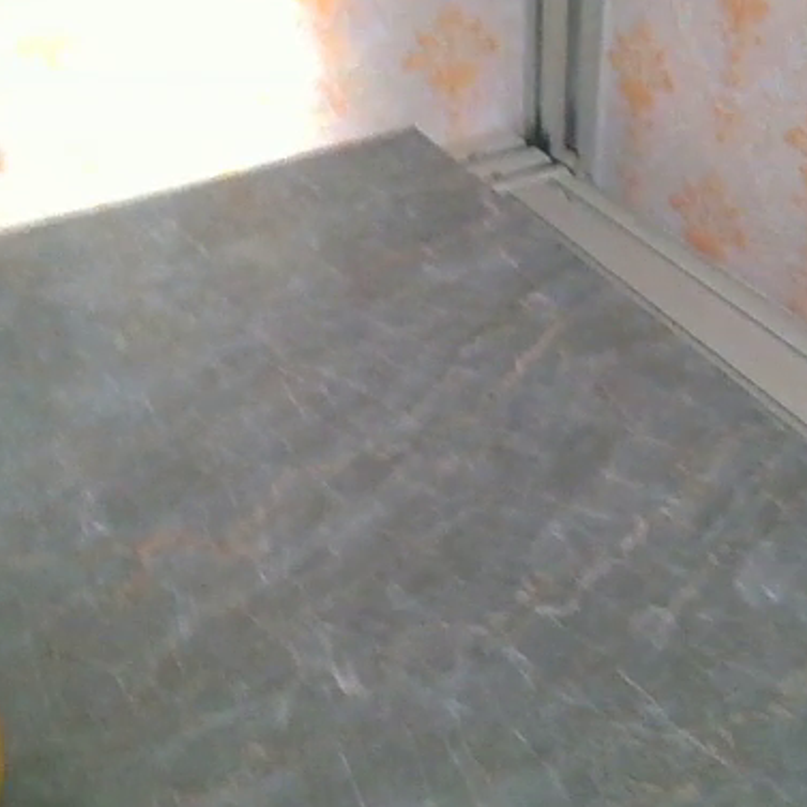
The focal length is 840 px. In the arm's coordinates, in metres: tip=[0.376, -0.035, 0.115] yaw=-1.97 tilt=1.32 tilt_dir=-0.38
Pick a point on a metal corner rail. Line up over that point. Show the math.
Metal corner rail: pixel (793, 382)
Going straight down, the gripper lands: below the picture
Offset right in the picture ≈ 0.135 m
Offset up in the picture ≈ 0.201 m
Picture right, in the arm's axes = (cos(yaw), sin(yaw)) = (cos(-1.97), sin(-1.97)) = (-0.389, -0.921)
Picture up, in the arm's axes = (-sin(yaw), cos(yaw)) = (0.921, -0.389)
Move = offset right × picture right + offset up × picture up = 0.135 × (-0.389, -0.921) + 0.201 × (0.921, -0.389) = (0.133, -0.203) m
New position = tip + move = (0.376, -0.035) + (0.133, -0.203) = (0.509, -0.238) m
Length of the move = √(0.133² + (-0.203)²) = 0.243 m
Lined up already (within 0.02 m)? 0.243 ≥ 0.02, so no
